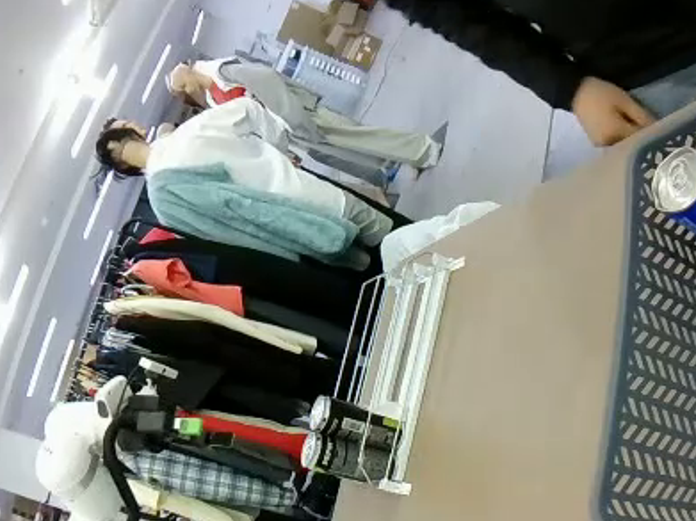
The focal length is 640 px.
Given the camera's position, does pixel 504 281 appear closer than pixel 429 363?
Yes

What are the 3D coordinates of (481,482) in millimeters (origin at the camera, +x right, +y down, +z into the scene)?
(162, 266, 733)

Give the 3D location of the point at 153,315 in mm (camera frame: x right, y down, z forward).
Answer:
(-580, 157, 1865)

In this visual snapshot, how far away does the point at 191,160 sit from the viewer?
2.197m

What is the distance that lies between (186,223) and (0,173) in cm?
216.2

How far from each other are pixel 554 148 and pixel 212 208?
1.397 m

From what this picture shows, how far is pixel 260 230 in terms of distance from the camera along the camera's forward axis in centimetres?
224.6

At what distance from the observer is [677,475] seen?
41.3 centimetres

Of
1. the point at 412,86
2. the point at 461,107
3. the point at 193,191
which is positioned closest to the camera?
the point at 193,191

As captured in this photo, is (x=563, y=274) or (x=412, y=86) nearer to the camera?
(x=563, y=274)

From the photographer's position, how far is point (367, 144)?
353.4 cm

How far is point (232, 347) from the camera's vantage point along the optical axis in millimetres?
1936

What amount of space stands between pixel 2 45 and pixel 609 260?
3.622m

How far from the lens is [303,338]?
1996mm

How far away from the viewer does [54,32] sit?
3.724 metres

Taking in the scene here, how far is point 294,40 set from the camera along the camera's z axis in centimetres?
574.4

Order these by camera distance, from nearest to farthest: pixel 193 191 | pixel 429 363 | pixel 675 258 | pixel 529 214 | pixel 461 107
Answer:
pixel 675 258 → pixel 529 214 → pixel 429 363 → pixel 193 191 → pixel 461 107

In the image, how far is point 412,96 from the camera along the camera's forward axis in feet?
15.266

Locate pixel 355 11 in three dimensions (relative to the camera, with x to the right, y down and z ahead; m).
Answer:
(0.068, -2.389, 5.866)

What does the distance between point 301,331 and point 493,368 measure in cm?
129.3

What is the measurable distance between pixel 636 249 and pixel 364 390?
0.803m

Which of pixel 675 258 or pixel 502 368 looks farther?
pixel 502 368

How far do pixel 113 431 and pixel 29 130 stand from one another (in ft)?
11.591
